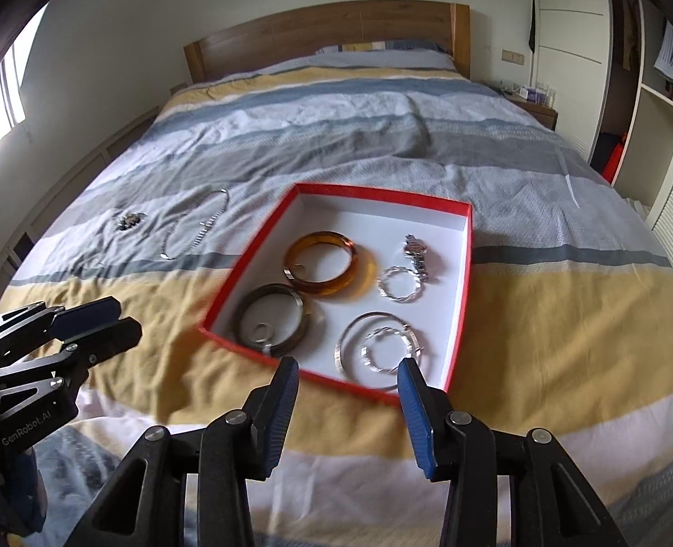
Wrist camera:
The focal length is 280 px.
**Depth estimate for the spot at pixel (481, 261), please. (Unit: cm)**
approx. 25.3 centimetres

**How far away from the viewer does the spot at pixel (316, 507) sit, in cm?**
approx. 13.3 centimetres

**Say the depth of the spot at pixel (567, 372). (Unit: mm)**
approx. 163 millimetres

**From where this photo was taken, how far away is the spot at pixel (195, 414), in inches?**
approx. 7.8 inches

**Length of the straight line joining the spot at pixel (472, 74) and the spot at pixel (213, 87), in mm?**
approx. 1577 millimetres

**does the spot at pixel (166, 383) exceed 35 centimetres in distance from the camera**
nope

